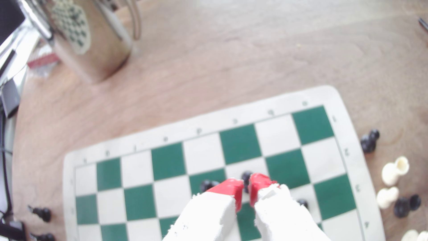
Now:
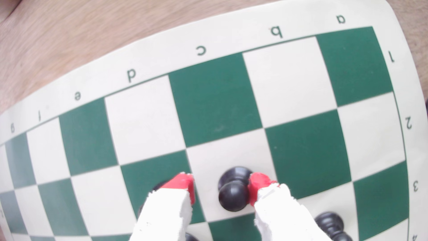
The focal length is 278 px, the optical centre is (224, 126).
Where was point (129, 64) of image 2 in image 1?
[198, 125]
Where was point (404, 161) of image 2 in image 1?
[346, 173]
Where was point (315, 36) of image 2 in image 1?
[290, 113]
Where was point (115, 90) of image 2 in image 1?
[189, 138]
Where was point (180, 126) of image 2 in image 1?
[223, 155]
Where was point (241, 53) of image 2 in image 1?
[253, 123]
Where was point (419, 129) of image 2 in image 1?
[355, 155]
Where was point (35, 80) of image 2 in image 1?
[132, 128]
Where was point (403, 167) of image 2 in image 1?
[345, 176]
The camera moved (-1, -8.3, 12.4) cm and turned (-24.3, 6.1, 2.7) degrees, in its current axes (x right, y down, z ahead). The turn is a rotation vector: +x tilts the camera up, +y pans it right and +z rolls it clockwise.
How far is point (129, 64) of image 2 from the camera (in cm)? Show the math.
Match in image 1: (198, 125)
Lens distortion: too large to triangulate
Depth ≈ 13.2 cm
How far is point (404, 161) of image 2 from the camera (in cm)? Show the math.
Match in image 1: (346, 173)
Lens distortion: too large to triangulate
Depth ≈ 11.8 cm
